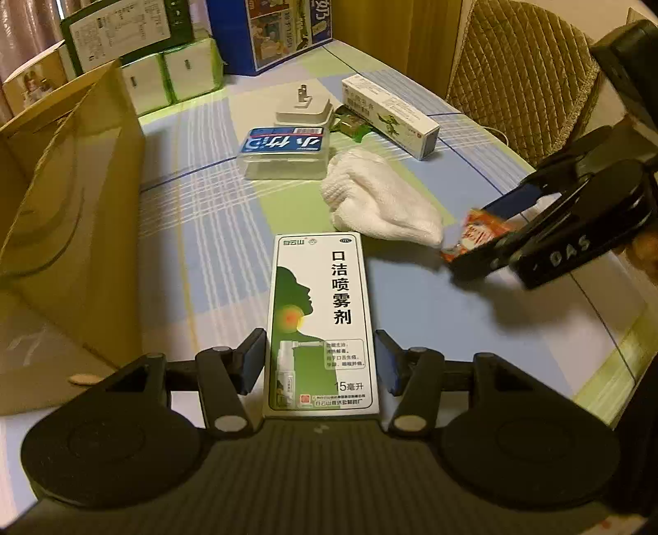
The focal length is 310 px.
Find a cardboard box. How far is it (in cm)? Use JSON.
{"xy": [320, 370], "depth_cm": 13.6}
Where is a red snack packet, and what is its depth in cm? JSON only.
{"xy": [483, 227], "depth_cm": 20.9}
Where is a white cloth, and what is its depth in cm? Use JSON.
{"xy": [369, 199], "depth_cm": 19.3}
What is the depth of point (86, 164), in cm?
15.8
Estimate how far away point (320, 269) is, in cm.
17.2
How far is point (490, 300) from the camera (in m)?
0.20
